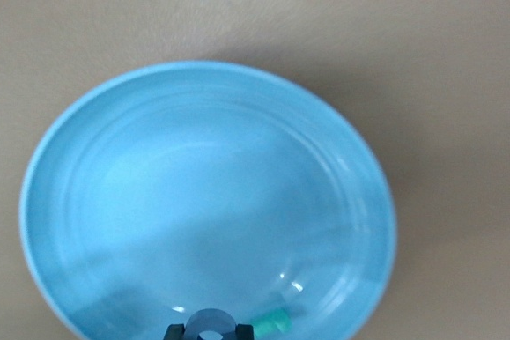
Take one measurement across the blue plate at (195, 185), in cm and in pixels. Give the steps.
Actual size ≈ 18.9 cm
Edge pixels: (21, 203), (394, 225)
Size in the image = √((394 - 21)² + (225 - 203)²) = 374 px
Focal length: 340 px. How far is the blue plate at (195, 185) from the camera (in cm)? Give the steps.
Distance = focal length × actual size / size in the image = 340 × 18.9 / 374 = 17.2 cm
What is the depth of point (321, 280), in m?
0.208
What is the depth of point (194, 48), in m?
0.164
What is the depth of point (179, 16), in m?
0.158
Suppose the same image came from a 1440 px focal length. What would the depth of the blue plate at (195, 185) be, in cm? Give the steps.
Distance = focal length × actual size / size in the image = 1440 × 18.9 / 374 = 72.8 cm
